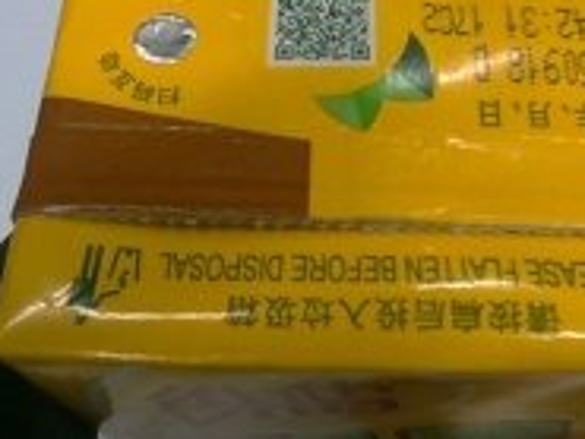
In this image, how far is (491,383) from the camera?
64mm

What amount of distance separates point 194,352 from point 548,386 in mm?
34

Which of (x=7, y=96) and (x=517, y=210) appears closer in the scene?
(x=517, y=210)

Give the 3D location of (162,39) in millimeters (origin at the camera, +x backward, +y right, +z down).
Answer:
(-74, -14, -20)

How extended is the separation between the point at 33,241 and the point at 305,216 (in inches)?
1.04

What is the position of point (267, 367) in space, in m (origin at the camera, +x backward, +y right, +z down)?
(-0.062, -0.002, 0.013)

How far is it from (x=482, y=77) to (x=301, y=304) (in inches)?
1.24

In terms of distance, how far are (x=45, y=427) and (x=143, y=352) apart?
24 mm

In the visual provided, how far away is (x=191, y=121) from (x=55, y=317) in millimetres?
23

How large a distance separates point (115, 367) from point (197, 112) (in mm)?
27

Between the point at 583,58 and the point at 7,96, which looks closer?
the point at 583,58

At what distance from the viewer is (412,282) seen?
0.211ft

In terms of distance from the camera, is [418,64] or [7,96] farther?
[7,96]

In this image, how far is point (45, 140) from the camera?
70mm

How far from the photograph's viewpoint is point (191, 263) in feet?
0.21

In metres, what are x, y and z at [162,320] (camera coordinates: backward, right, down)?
(-0.063, -0.012, 0.009)

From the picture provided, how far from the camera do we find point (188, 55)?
7.4cm

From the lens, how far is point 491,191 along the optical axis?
0.07 meters

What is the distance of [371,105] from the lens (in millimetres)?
71

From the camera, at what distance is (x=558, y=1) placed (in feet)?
0.25

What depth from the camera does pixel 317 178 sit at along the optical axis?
0.224ft
